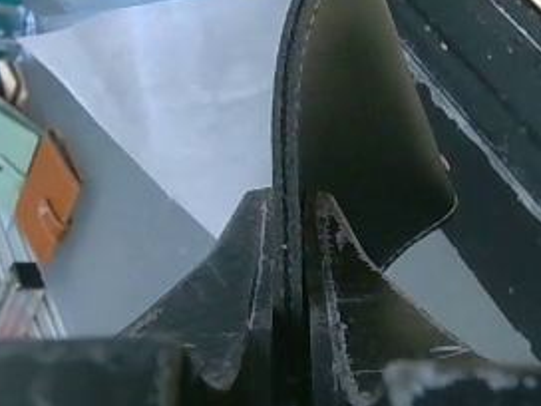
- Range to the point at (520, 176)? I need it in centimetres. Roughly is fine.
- I'd say 36 centimetres.
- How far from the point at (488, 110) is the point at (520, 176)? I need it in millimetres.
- Best guess: 36 millimetres.
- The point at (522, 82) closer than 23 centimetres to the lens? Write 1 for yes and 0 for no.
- 0
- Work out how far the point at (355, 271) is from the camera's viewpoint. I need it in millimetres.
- Estimated at 102 millimetres.
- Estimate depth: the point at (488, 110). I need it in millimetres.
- It's 369 millimetres away.
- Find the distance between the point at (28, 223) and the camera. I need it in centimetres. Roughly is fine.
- 74 centimetres from the camera.
